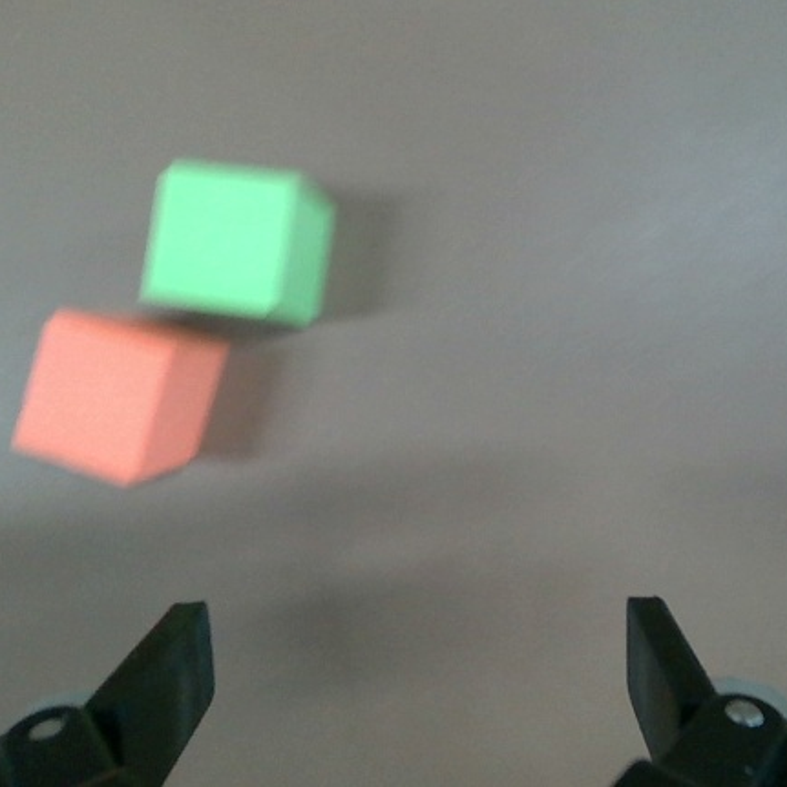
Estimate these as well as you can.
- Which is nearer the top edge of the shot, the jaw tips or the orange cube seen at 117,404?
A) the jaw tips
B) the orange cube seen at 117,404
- B
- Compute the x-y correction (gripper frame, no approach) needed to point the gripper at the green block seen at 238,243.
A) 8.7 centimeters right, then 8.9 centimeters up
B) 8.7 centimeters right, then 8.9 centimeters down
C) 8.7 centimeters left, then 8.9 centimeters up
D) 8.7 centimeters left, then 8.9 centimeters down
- C
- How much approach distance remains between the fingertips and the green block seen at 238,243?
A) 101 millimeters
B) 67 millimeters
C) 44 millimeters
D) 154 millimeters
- D
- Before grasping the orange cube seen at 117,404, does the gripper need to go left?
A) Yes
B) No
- A
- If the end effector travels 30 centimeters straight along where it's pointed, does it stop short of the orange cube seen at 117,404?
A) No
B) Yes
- A
